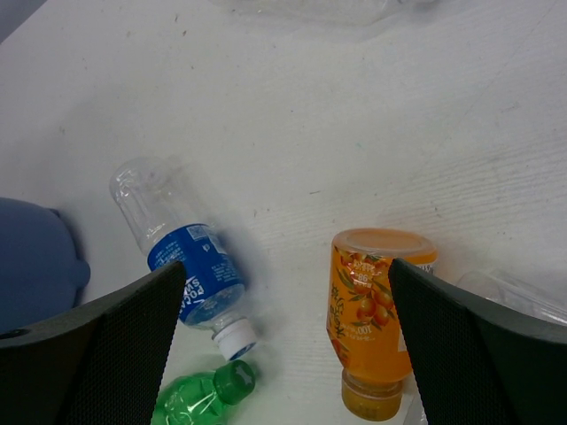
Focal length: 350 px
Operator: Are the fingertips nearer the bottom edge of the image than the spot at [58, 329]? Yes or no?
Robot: No
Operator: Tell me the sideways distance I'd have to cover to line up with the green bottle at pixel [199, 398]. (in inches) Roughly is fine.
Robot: left 3
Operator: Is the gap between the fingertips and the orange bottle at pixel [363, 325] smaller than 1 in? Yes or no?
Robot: No
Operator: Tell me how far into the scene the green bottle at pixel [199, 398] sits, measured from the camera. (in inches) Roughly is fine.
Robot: 12
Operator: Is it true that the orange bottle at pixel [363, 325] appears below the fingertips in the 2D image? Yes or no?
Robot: Yes
